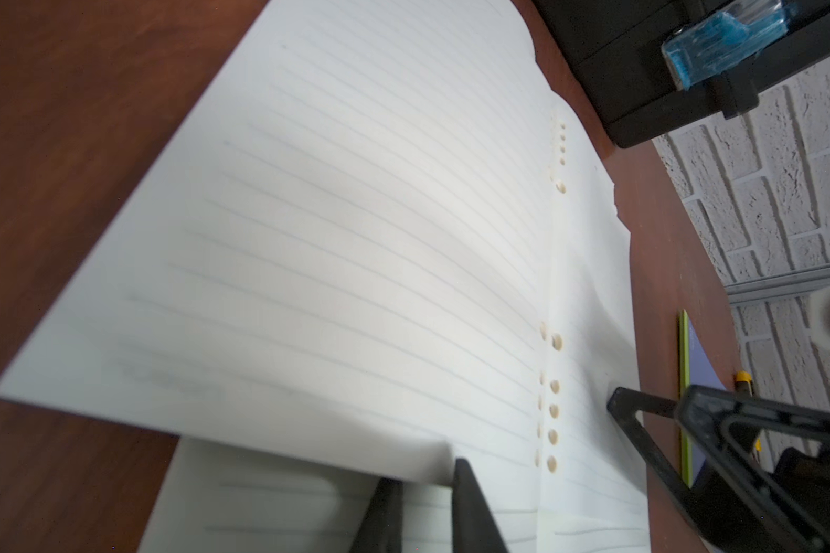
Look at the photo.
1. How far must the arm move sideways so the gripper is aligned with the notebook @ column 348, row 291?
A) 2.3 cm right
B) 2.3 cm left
B
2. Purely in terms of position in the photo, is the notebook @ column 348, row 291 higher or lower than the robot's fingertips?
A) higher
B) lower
A
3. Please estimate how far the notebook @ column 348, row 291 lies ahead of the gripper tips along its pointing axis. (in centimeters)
2.3 cm.
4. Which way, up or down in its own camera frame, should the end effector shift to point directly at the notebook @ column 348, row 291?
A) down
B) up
B
